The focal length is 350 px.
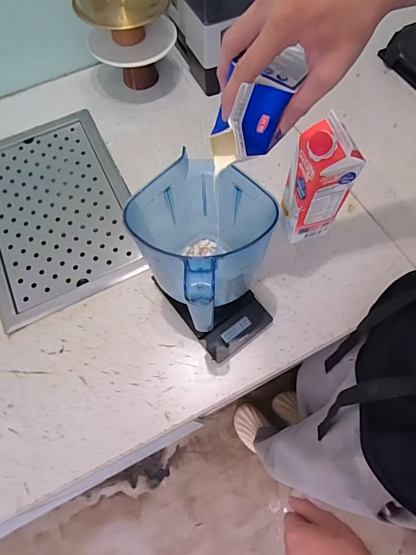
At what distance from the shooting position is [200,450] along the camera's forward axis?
1.18 m

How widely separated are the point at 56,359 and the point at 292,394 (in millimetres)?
872

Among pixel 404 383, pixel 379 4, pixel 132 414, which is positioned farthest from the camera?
pixel 132 414

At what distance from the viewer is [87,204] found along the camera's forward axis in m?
0.69

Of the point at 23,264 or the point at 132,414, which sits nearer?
the point at 132,414

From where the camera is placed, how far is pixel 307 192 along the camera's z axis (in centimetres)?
51.5

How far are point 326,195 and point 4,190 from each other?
0.62 meters

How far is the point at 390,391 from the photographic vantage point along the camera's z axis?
1.363 feet

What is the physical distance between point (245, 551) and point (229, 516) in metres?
0.10

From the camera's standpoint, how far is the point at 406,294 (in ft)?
1.53

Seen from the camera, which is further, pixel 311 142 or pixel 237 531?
pixel 237 531

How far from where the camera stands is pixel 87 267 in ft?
2.09

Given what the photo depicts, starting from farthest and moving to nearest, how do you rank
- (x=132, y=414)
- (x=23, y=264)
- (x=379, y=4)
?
(x=23, y=264)
(x=132, y=414)
(x=379, y=4)

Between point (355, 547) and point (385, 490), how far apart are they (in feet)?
0.26

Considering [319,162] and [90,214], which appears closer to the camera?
[319,162]

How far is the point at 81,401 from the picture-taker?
54.3cm

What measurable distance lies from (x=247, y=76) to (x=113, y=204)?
0.45 metres

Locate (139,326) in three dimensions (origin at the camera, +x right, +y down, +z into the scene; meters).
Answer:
(-0.117, 0.084, 0.587)

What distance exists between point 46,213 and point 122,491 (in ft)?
3.10

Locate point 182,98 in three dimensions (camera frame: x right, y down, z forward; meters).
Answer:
(-0.058, -0.411, 0.793)

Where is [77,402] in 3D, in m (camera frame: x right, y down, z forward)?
(-0.205, 0.195, 0.543)

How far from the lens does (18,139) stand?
0.75 m

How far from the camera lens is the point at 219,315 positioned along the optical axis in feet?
1.88
